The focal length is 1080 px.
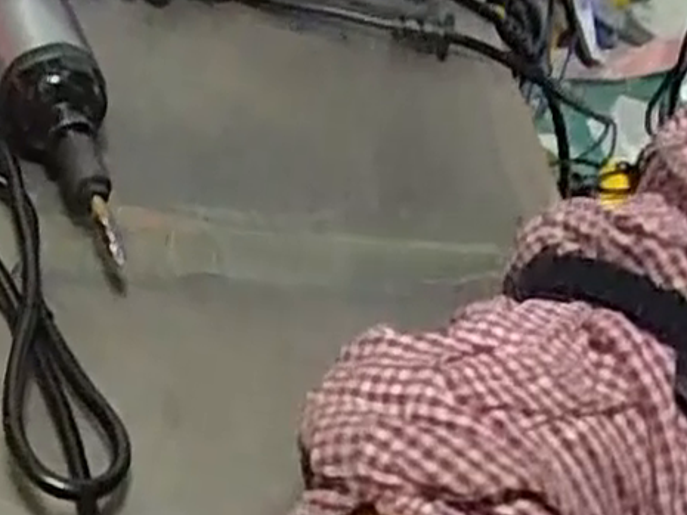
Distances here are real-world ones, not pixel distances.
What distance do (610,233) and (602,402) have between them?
6.3cm

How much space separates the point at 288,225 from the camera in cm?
40.9

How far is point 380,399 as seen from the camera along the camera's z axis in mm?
265

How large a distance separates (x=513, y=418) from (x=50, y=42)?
0.763 feet

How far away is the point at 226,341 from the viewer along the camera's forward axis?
36.1cm

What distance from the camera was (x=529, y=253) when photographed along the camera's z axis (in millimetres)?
348

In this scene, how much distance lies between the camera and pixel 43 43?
0.403 metres

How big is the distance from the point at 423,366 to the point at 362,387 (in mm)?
16

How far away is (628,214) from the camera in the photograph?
0.329 m

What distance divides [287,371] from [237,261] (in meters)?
0.048

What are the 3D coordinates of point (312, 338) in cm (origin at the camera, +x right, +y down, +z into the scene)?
(-1.1, 2.7, 36.7)

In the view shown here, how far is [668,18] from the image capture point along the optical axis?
6.570ft

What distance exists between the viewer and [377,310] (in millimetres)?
385

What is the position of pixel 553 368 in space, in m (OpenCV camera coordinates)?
(0.049, 0.026, 0.279)

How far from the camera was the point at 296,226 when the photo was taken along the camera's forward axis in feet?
1.335

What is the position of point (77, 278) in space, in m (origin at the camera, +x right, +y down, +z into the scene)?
(-0.093, 0.008, 0.369)
